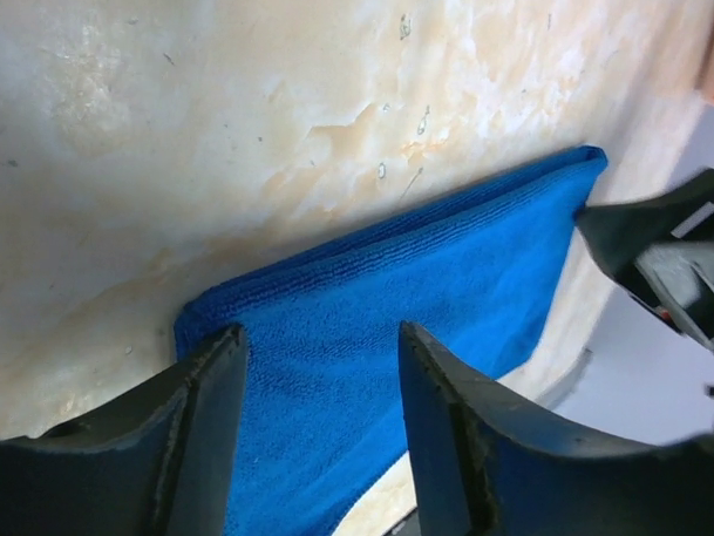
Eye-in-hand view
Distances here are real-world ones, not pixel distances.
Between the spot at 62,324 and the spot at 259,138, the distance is 7 cm.
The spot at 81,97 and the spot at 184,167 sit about 3 cm from each other.
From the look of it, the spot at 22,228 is 9 cm from the camera.
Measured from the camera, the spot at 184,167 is 12 cm away.
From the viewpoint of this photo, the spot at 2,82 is 8 cm away.
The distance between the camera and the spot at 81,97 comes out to 9 cm.
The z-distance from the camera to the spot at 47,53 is 9 cm.
